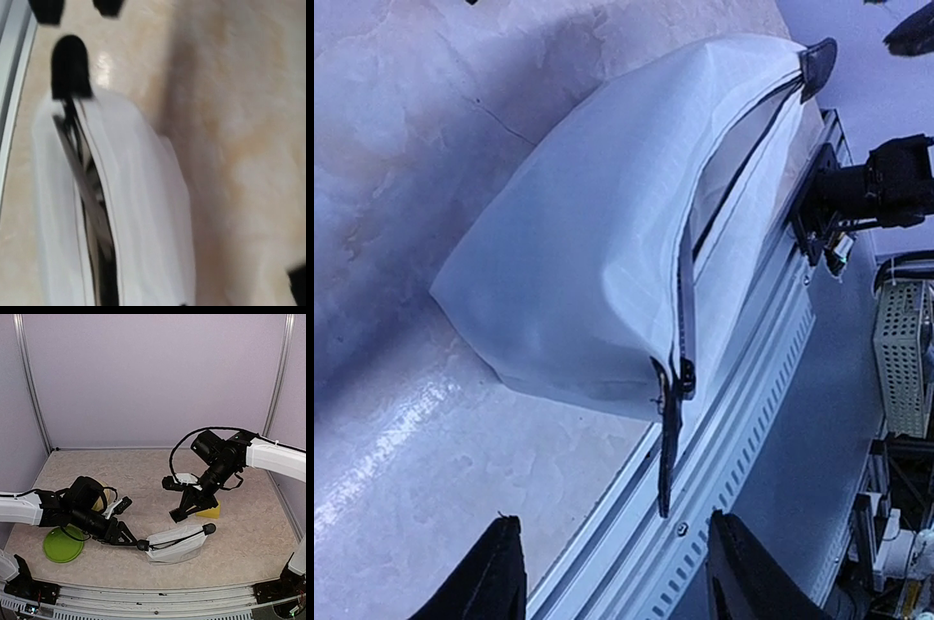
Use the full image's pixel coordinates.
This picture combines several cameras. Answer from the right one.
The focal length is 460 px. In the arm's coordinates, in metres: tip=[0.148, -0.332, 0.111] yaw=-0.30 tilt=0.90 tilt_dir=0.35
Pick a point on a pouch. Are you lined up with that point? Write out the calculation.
Pouch: pixel (583, 271)
Going straight down, the gripper lands at: (427, 449)
Gap right in the picture ≈ 0.010 m
Gap up in the picture ≈ 0.062 m
Picture right, in the arm's axes = (cos(yaw), sin(yaw)) = (cos(-0.30), sin(-0.30)) = (0.955, -0.296)
Picture up, in the arm's axes = (-sin(yaw), cos(yaw)) = (0.296, 0.955)
Move = gap right × picture right + gap up × picture up = 0.010 × (0.955, -0.296) + 0.062 × (0.296, 0.955) = (0.028, 0.056) m
New position = tip + move = (0.148, -0.332) + (0.028, 0.056) = (0.176, -0.276) m
Distance to move = √(0.028² + 0.056²) = 0.063 m
Lined up (within 0.02 m)? 0.063 ≥ 0.02, so no
